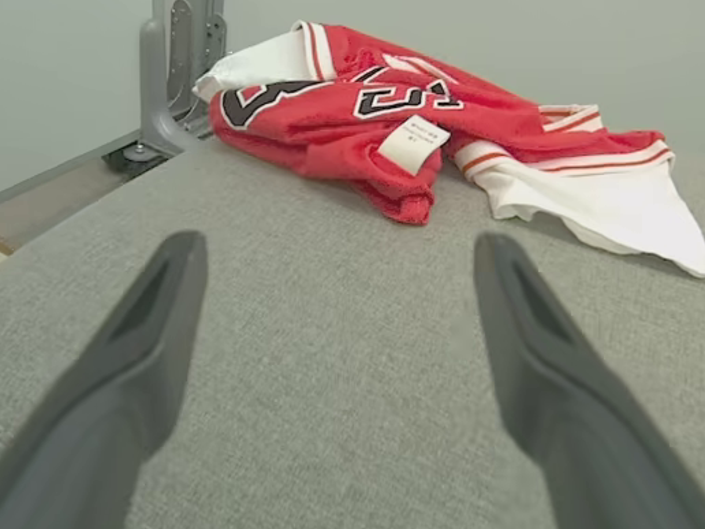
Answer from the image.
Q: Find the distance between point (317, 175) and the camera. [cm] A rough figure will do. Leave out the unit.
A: 37
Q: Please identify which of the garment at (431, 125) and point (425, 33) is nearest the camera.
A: garment at (431, 125)
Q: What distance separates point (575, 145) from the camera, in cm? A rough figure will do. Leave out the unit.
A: 40
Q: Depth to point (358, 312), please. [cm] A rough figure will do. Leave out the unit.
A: 29
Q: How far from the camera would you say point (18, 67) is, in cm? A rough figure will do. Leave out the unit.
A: 66
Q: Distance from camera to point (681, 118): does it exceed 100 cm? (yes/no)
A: No.
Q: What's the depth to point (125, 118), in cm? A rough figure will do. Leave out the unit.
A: 84
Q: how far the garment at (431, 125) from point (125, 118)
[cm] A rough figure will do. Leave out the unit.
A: 60
